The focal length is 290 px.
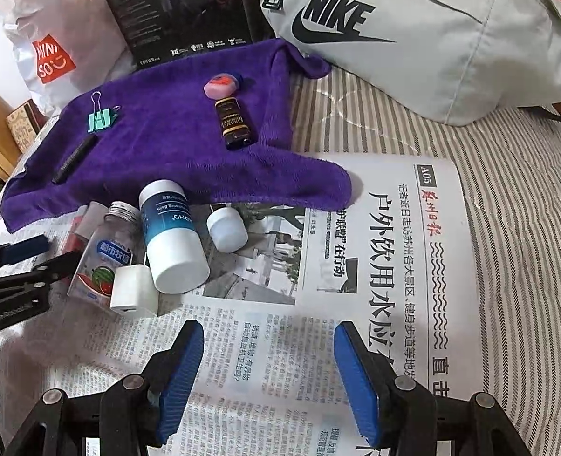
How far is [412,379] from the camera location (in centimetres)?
7.3

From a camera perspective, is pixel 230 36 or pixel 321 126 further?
pixel 230 36

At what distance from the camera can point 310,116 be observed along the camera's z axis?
258mm

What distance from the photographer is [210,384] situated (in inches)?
5.51

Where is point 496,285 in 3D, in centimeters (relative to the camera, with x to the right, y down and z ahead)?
(14.5, 3.4, 15.0)

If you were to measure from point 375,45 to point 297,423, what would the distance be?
0.30 metres

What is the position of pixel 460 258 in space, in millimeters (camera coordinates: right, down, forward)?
(117, 17, 159)

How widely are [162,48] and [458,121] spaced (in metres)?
0.43

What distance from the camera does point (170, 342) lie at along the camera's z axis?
0.16 m

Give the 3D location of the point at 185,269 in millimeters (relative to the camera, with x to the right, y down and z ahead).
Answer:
(-55, 24, 160)

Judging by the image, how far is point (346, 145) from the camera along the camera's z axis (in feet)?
0.75

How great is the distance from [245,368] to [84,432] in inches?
4.02

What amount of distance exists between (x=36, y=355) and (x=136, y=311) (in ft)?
0.39

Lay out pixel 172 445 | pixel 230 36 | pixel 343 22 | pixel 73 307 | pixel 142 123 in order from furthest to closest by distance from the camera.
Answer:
1. pixel 230 36
2. pixel 142 123
3. pixel 343 22
4. pixel 73 307
5. pixel 172 445

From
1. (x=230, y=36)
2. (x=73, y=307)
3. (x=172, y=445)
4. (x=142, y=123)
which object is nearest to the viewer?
(x=172, y=445)

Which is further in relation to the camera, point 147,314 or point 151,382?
point 147,314

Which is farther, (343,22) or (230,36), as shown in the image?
(230,36)

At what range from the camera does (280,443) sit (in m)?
0.12

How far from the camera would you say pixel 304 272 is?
17.4cm

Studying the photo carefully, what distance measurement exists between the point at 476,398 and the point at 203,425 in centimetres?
13.4

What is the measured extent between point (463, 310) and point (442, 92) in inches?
7.27

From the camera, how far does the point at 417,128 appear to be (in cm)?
23.5

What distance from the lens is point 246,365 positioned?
0.479ft
